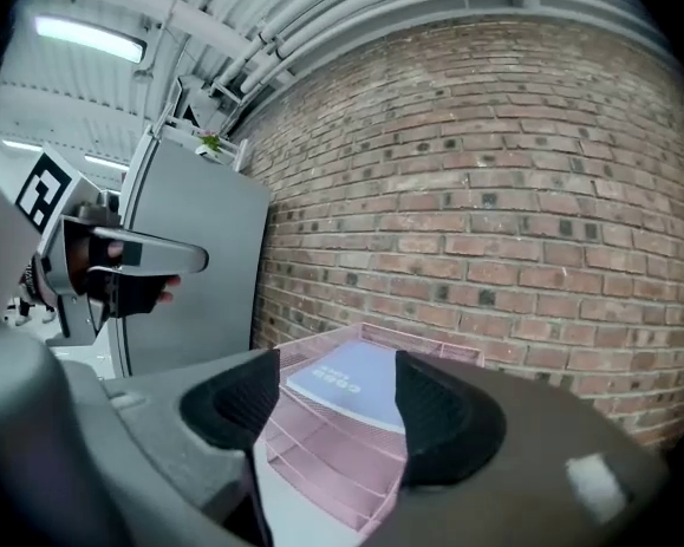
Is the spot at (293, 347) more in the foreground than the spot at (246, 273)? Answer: yes
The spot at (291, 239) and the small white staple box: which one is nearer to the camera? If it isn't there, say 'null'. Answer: null
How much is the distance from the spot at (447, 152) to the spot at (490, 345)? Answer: roughly 0.51 m
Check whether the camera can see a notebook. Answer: yes
